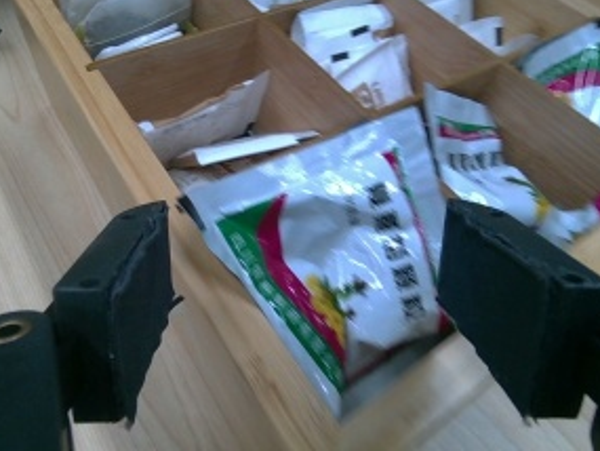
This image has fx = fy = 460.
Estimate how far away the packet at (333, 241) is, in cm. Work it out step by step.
Actual size: about 6.3 cm
Opposite edges: (301, 151), (376, 359)
Size in pixels = sqrt((376 - 301)^2 + (359 - 151)^2) = 221 px
Distance from the camera = focal length * actual size / size in pixels = 460 * 6.3 / 221 = 13.1 cm
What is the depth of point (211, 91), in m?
0.197
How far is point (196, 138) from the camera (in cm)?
19.4
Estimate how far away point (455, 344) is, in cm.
10.1
